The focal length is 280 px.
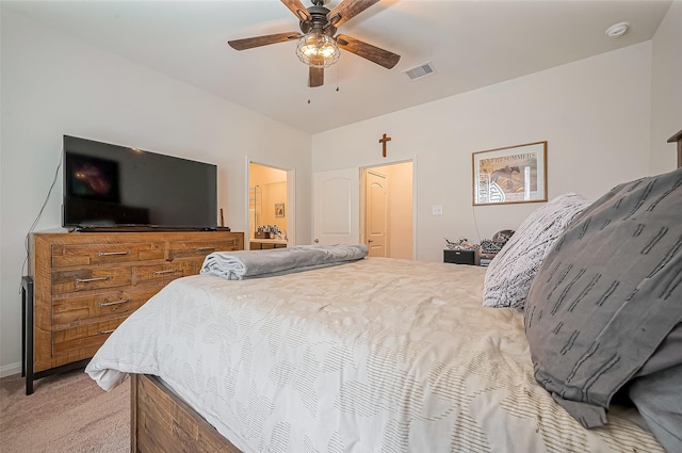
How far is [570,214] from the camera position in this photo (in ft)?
2.70

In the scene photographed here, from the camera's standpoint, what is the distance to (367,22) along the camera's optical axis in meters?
2.16

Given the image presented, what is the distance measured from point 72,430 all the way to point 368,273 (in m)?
1.78

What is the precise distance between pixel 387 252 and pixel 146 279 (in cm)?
368

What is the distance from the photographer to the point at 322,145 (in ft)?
15.2

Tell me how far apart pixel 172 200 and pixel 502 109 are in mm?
3603

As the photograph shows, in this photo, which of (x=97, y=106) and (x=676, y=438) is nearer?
(x=676, y=438)

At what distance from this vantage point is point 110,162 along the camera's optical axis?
2.36 meters

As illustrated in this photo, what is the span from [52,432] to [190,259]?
1369mm

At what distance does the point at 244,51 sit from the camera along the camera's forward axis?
2.53 m

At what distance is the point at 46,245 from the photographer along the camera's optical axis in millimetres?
1854

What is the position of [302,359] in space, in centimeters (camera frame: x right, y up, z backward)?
(-9, -32, -67)

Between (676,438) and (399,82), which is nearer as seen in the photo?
(676,438)

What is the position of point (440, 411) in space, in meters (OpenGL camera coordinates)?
(0.17, -0.31, -0.47)

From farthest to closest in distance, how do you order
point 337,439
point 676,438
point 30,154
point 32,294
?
1. point 30,154
2. point 32,294
3. point 337,439
4. point 676,438

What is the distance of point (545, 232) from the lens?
0.85 metres

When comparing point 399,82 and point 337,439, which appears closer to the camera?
point 337,439

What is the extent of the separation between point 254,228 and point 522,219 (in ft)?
15.7

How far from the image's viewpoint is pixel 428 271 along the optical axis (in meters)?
1.60

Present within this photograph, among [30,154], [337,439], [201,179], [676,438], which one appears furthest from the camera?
[201,179]

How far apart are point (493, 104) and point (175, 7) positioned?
3.11 m

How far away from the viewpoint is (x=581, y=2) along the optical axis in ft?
6.43

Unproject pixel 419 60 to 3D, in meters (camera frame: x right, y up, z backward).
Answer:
(0.75, 1.58, -2.67)
